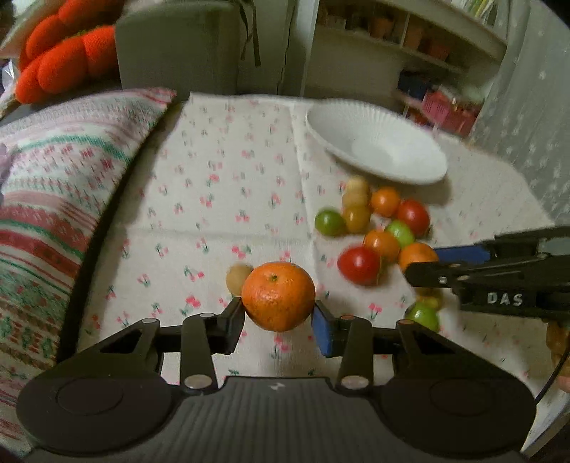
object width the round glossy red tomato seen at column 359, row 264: 3.6 centimetres
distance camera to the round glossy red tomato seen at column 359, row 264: 20.4 centimetres
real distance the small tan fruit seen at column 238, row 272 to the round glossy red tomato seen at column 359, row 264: 9.4 centimetres
